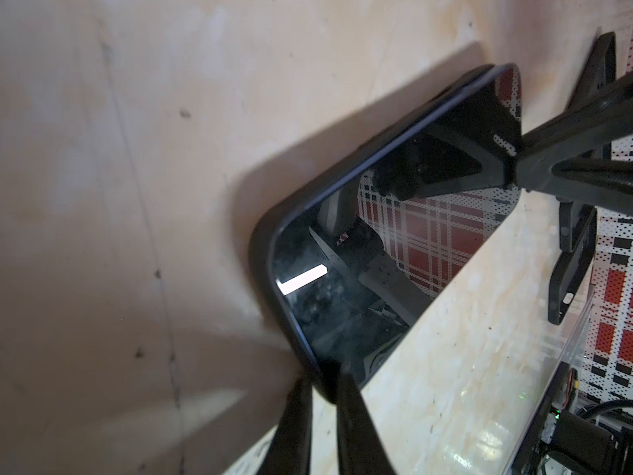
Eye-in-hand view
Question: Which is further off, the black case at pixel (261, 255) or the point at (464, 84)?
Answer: The point at (464, 84).

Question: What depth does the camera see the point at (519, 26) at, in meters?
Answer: Roughly 0.150 m.

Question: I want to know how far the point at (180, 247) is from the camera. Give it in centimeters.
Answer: Roughly 6.6 cm.

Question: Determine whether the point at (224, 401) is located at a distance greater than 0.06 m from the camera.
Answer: Yes.

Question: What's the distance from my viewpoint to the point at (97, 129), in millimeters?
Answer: Roughly 53 mm.

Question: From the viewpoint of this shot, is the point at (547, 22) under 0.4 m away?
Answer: Yes.

